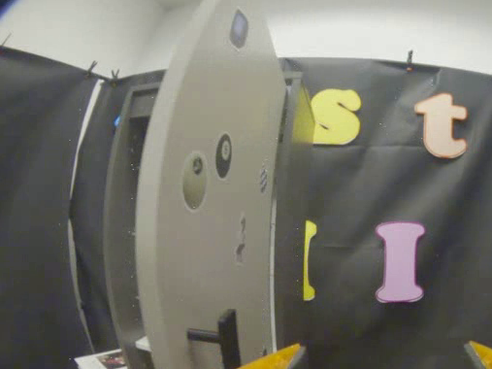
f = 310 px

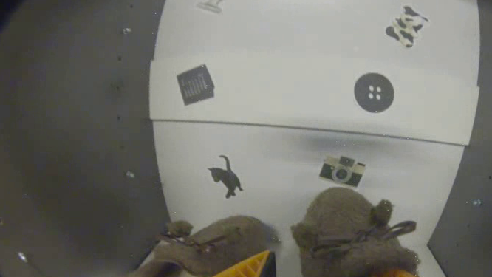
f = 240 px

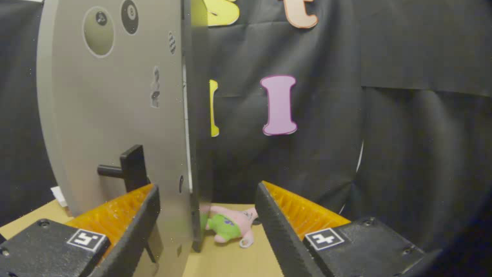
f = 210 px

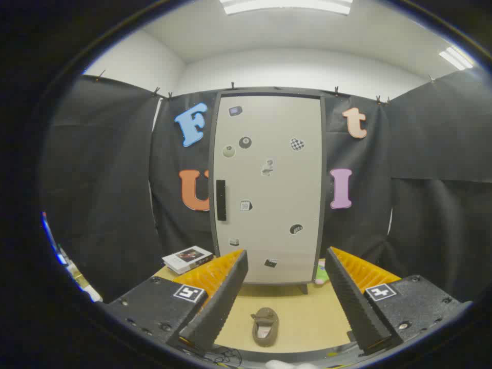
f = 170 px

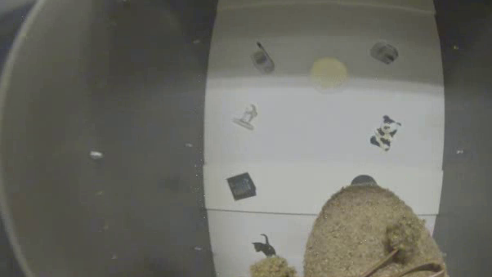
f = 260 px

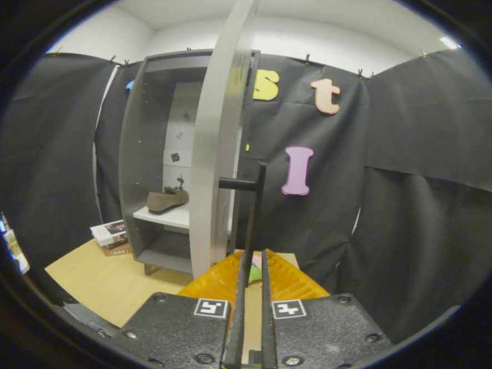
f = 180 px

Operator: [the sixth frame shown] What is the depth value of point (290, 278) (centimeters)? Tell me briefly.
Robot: Around 8.9 cm.
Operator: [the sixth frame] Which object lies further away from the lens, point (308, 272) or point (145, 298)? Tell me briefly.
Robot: Point (308, 272) is the farther one.
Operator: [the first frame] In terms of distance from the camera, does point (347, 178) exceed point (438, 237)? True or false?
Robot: true
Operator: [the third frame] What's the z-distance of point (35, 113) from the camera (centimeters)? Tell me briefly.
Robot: Its depth is about 72.1 cm.
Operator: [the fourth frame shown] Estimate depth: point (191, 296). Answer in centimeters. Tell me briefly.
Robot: Looks like 6.5 cm.
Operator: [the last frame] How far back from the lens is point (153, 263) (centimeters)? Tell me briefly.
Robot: 26.2 cm or so.
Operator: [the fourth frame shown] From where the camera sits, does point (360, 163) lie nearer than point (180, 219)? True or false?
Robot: true
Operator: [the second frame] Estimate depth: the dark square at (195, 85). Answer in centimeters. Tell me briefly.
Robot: Somewhere near 23.8 cm.
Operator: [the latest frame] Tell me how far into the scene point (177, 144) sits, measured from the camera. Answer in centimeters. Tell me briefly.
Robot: 30.7 cm, roughly.
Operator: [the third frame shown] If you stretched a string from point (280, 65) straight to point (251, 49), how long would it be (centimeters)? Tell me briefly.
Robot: Approximately 16.1 cm.
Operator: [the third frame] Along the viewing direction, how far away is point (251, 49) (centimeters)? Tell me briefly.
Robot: It's roughly 89.4 cm from the lens.
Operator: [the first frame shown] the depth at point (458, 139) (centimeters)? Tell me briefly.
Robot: About 87.4 cm from the camera.
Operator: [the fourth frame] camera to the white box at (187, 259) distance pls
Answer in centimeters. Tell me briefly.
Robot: Looks like 52.8 cm.
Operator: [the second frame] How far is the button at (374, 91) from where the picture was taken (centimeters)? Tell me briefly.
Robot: Estimated at 19.3 cm.
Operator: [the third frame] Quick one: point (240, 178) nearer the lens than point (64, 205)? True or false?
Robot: false
